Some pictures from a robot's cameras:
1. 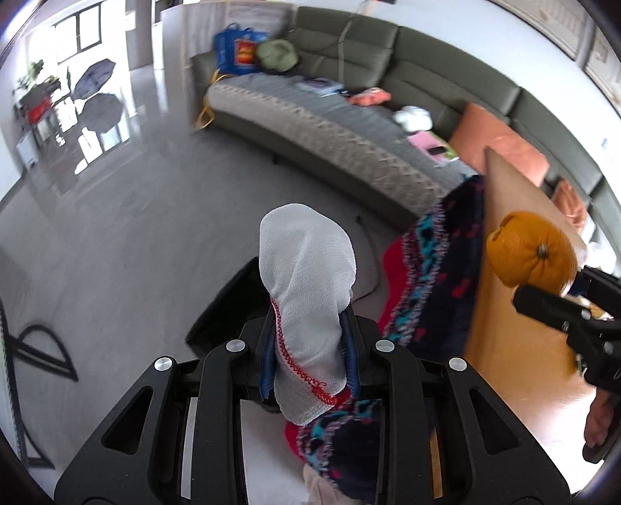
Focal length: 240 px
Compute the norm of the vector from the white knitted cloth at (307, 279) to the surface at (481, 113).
130.6 centimeters

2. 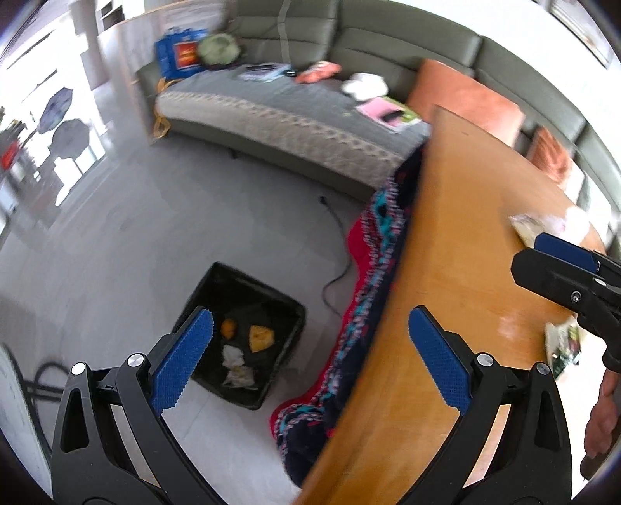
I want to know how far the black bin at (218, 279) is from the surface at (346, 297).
48.3 centimeters

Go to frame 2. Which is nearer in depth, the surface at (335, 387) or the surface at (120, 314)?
the surface at (335, 387)

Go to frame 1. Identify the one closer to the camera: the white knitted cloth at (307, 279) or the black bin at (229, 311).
the white knitted cloth

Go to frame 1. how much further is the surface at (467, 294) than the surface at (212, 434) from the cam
27.9 centimeters

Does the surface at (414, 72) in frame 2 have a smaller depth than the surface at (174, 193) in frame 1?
yes

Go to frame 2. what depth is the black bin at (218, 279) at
72.3 centimeters

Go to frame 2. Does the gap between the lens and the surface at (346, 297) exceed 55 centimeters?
yes

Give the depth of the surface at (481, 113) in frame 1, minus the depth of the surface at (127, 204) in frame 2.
-24.9 centimeters

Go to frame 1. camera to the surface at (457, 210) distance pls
55.7 centimeters

